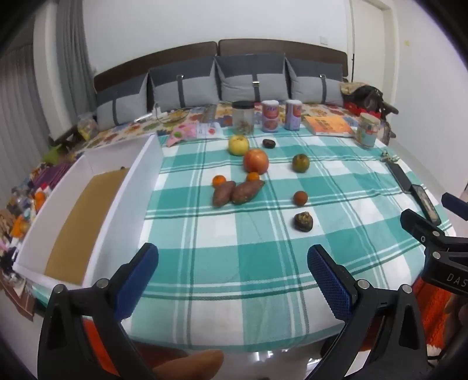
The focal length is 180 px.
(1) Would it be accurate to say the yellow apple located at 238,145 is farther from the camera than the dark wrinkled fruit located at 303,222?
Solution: yes
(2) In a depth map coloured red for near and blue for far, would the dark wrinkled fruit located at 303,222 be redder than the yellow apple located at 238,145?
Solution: yes
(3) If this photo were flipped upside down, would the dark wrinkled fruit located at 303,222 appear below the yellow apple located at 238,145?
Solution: no
